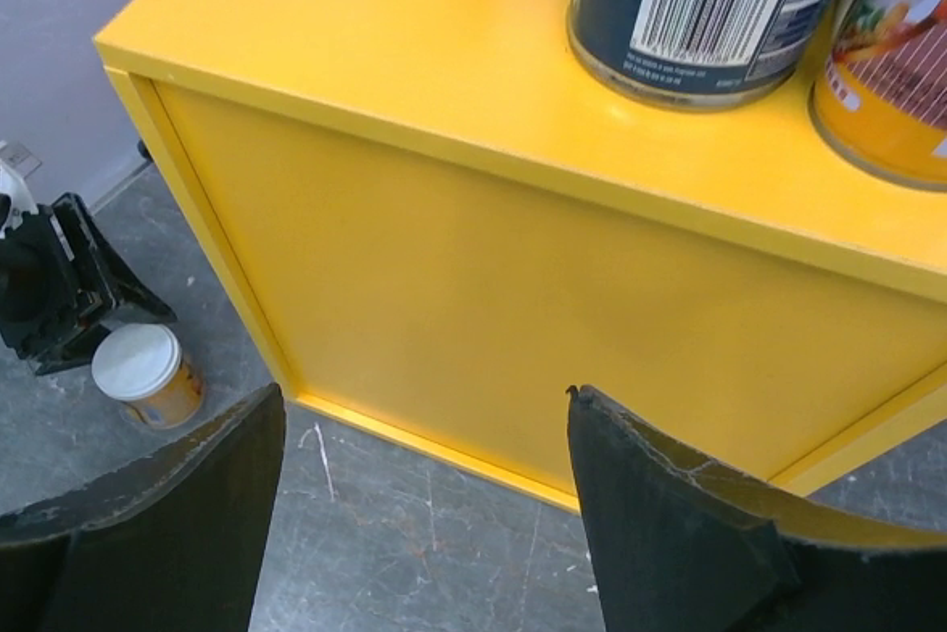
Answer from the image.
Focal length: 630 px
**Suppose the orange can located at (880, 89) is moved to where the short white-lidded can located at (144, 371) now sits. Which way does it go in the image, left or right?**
left

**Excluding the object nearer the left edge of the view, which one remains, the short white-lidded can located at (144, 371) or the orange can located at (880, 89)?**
the orange can

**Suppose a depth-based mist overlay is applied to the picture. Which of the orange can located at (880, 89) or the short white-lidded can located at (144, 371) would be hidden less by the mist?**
the orange can

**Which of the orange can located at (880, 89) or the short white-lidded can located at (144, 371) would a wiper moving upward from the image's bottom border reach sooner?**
the short white-lidded can

